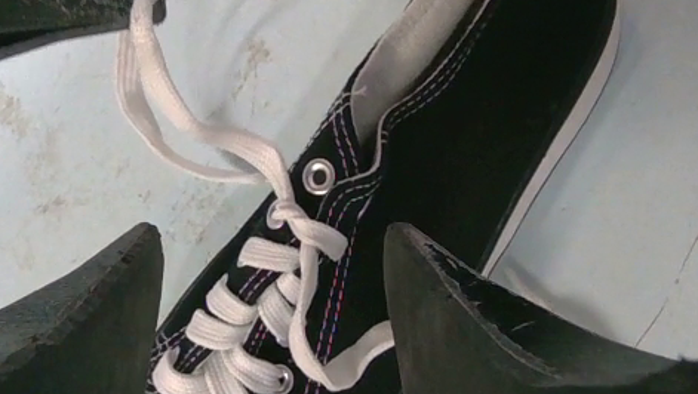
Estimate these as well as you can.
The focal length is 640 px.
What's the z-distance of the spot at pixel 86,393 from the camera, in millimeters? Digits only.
89

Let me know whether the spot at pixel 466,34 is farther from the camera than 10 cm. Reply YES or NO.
YES

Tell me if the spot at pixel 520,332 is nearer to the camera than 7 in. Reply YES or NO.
YES

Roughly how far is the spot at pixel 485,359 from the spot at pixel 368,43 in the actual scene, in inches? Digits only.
7.0

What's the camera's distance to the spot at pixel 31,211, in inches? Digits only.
11.4

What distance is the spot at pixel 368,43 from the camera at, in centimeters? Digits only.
24.1

